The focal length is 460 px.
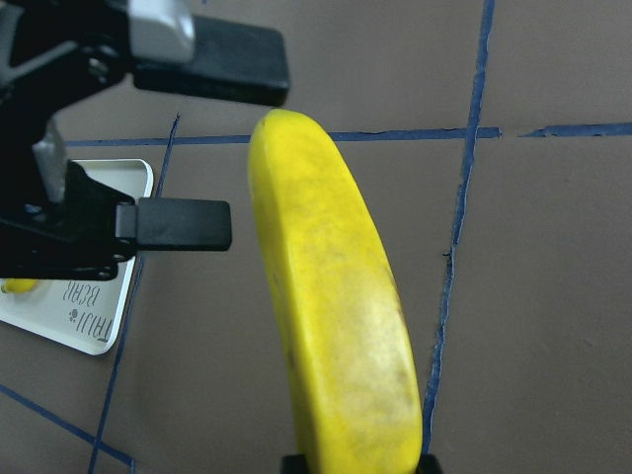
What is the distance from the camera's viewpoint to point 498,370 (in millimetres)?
358

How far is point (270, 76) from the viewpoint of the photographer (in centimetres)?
18.4

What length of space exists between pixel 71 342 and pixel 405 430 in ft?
2.047

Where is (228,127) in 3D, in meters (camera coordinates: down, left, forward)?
(-0.135, 0.111, 0.571)

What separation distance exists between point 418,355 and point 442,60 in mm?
278

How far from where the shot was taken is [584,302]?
339mm

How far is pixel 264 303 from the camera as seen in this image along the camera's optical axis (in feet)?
1.594

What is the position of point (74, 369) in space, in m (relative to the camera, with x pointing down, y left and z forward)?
(0.184, 0.332, 0.623)

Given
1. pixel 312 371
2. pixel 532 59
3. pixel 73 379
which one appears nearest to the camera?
pixel 312 371

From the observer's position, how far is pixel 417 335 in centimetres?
39.7

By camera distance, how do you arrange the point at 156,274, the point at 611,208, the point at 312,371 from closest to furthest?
the point at 312,371
the point at 611,208
the point at 156,274

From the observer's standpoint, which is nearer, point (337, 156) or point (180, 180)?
point (337, 156)

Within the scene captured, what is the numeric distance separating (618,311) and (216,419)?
38.7 cm

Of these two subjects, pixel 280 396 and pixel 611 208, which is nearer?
pixel 611 208

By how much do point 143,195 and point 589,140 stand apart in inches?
20.15

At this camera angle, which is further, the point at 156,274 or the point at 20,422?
the point at 20,422

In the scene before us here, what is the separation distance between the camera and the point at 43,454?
0.619m

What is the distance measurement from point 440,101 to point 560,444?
30.3 cm

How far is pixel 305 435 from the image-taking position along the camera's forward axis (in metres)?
0.133

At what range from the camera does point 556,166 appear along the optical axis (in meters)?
0.369

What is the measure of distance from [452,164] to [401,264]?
0.101 meters

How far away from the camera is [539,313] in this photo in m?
0.352

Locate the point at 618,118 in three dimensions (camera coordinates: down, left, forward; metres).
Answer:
(-0.091, -0.234, 0.353)
